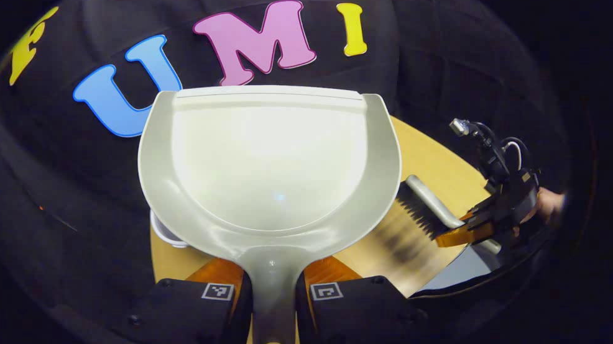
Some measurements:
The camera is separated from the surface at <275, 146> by 13.9 cm.
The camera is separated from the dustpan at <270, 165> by 13.8 cm.
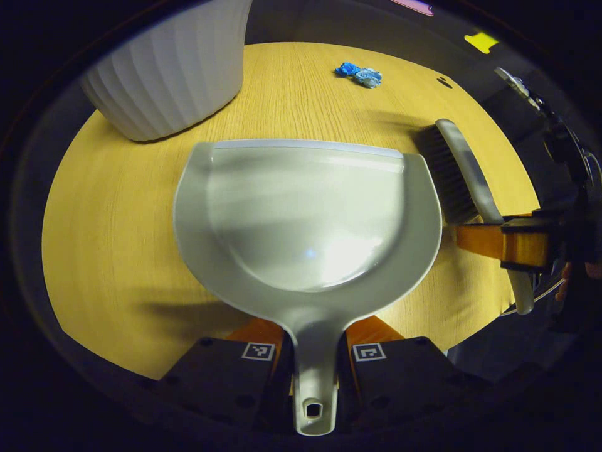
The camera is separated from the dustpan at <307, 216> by 13.8 cm.
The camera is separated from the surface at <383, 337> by 8.1 cm.
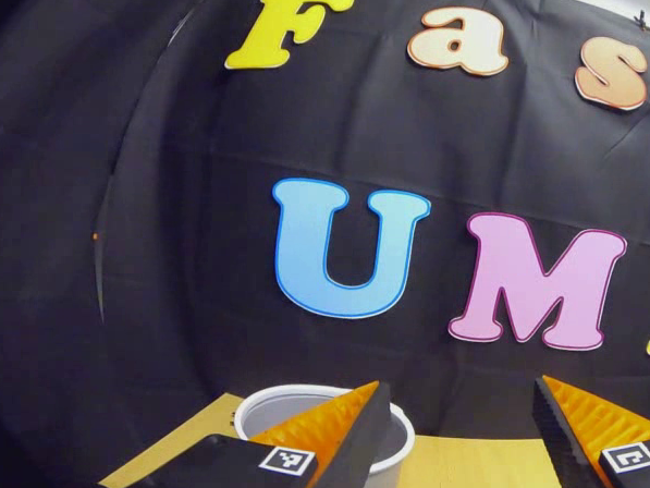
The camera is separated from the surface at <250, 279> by 59.1 cm.
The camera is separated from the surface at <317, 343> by 57.4 cm.
